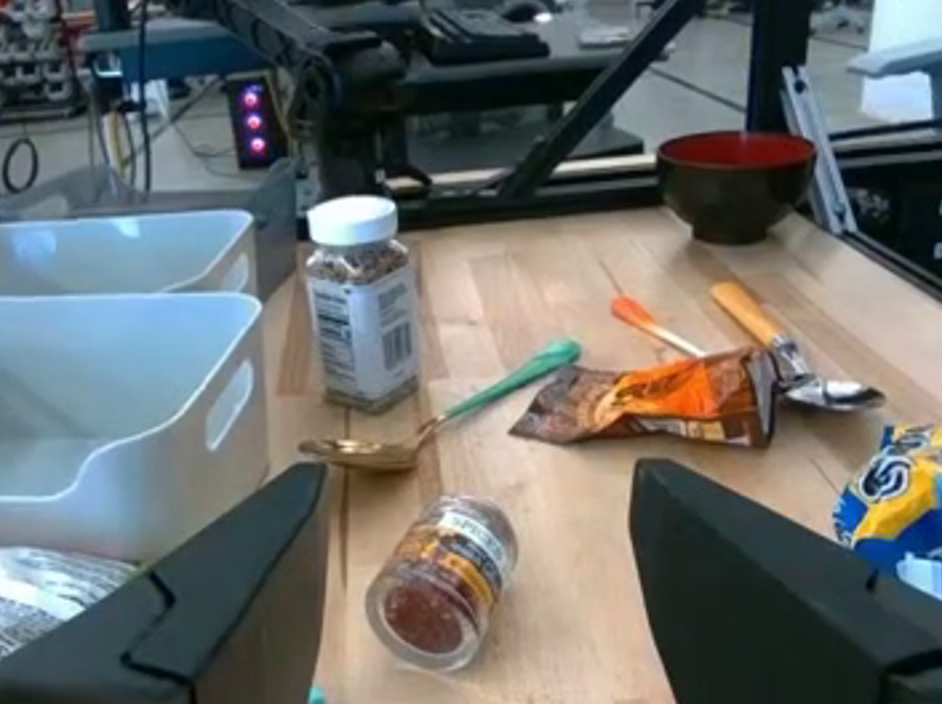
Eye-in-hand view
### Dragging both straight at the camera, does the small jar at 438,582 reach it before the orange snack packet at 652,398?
yes

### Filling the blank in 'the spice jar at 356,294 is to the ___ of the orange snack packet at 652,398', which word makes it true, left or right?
left

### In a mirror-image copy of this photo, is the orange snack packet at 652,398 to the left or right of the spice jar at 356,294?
left

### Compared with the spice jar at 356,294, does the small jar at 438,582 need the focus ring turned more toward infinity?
no

